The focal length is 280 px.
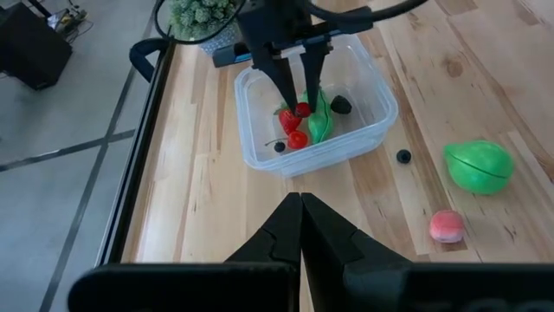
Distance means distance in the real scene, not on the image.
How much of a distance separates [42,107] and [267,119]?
3449mm

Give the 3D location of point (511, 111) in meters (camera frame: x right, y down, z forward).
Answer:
(0.249, -0.051, 0.297)

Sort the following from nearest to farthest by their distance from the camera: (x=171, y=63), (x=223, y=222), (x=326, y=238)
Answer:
1. (x=326, y=238)
2. (x=223, y=222)
3. (x=171, y=63)

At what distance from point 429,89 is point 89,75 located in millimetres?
3399

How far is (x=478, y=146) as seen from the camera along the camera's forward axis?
0.25m

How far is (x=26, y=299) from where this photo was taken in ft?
5.28

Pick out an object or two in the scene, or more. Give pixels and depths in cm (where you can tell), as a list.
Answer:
- clear square tupperware (372, 113)
- dark berry (404, 156): 31.0 cm

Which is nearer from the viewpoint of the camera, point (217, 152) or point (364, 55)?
point (364, 55)

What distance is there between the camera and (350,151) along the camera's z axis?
0.31 meters

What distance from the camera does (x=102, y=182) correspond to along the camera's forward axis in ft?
6.29

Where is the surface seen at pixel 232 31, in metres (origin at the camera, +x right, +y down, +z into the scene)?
(-0.080, -0.218, 0.480)

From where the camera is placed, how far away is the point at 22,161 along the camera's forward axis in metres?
2.42

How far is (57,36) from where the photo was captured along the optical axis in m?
3.12

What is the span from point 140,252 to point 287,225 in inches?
14.00

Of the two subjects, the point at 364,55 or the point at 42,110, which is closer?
the point at 364,55

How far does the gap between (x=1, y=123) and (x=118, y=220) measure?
3784 mm

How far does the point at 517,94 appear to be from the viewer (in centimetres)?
30.4

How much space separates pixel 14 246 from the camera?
1883 millimetres
